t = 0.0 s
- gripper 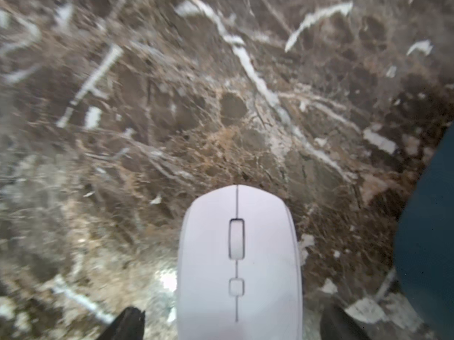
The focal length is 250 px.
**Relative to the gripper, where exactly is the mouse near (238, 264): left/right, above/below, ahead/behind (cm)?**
right: 0.4 cm, up: 0.9 cm and forward: 1.8 cm

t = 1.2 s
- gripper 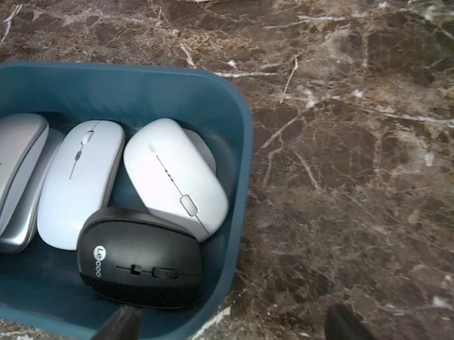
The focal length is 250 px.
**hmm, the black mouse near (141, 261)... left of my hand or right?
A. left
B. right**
A

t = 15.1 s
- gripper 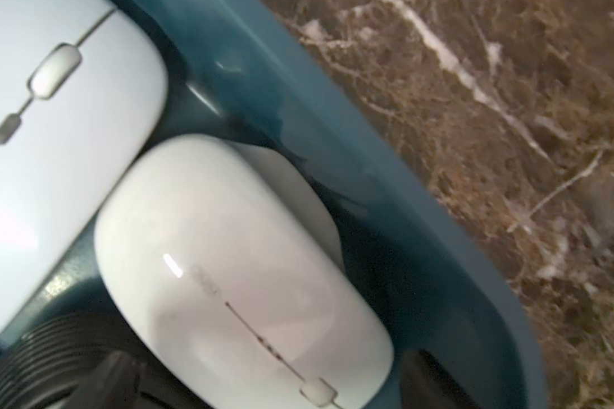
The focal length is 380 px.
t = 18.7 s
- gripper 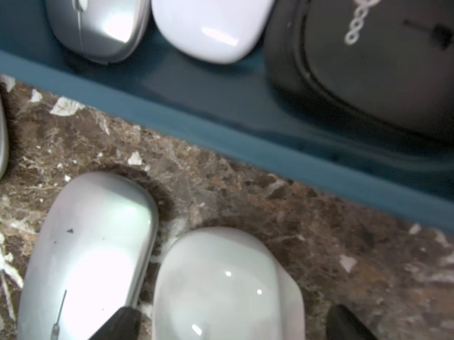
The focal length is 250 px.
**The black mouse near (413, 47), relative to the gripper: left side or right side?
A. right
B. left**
A

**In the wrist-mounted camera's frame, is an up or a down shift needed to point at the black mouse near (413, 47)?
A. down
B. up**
B

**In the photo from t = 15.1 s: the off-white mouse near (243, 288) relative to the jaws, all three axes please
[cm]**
left: 0.6 cm, up: 1.1 cm and forward: 1.6 cm

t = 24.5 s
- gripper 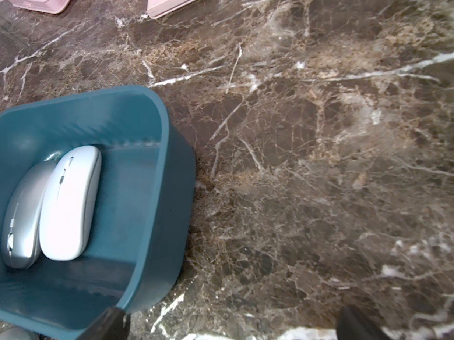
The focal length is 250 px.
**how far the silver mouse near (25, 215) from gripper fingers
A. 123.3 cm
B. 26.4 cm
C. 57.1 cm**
B

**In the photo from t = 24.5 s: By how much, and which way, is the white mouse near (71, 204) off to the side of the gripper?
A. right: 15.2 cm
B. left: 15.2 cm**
B

